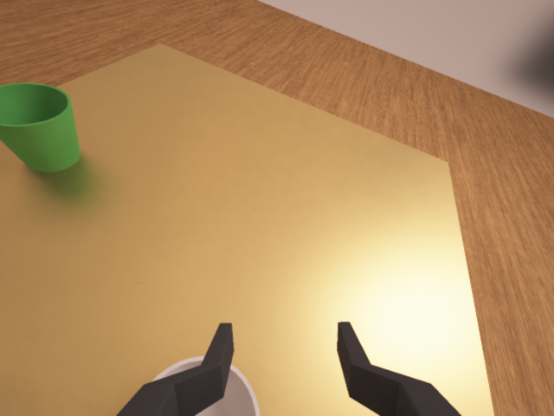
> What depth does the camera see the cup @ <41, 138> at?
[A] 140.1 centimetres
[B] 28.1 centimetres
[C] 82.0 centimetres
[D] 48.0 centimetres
[B]
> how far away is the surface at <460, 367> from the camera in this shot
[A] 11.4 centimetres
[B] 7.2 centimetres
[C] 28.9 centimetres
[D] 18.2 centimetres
[C]
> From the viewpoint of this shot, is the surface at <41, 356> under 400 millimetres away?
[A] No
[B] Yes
[B]
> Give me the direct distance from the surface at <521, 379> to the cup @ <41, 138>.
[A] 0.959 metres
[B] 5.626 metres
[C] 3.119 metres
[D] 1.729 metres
[D]
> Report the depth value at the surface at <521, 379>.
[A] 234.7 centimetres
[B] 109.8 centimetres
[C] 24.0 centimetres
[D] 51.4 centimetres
[B]
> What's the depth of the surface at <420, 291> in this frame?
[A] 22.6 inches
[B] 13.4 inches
[B]
